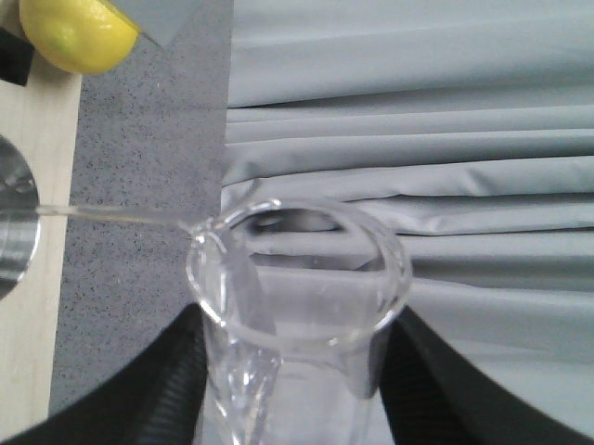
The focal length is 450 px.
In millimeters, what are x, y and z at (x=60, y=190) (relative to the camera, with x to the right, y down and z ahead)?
(-166, -15, 318)

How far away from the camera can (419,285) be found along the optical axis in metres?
0.59

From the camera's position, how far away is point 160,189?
49.1 cm

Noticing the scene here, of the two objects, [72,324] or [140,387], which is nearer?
[140,387]

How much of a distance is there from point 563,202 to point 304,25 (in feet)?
1.45

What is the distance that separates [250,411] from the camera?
0.11 meters

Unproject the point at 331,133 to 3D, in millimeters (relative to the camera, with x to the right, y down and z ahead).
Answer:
(44, -110, 635)

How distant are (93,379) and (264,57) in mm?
486

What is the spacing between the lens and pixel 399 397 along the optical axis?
101 millimetres

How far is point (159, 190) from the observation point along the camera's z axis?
1.603 ft

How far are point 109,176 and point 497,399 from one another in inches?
15.37

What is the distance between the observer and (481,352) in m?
0.61

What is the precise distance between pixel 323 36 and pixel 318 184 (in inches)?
8.70

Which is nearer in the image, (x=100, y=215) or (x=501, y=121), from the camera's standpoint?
(x=100, y=215)

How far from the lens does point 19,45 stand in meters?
0.19

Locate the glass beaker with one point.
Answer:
[297,279]

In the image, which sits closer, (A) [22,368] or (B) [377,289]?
(B) [377,289]

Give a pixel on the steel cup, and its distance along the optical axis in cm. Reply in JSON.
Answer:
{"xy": [14, 218], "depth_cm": 14.5}

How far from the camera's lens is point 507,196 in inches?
23.52
